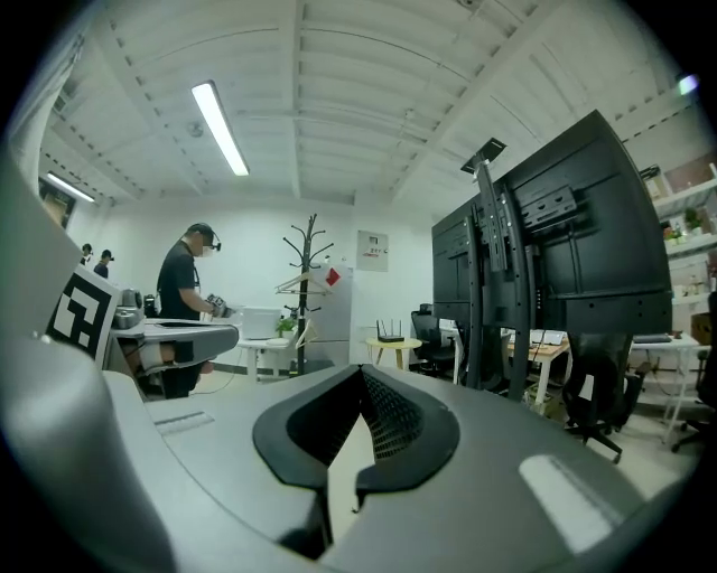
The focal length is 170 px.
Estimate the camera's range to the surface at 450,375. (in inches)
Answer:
I'd say 88.7 in.
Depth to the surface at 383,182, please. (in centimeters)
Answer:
I'd estimate 236.8 cm.
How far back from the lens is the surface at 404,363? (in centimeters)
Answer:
Close to 240.4 cm.
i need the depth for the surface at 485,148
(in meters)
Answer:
The camera is 0.552 m from the surface at 485,148.
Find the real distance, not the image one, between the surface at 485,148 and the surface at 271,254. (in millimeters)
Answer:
Around 2507 mm, point to point.
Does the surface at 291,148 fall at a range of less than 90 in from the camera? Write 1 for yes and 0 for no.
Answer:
1
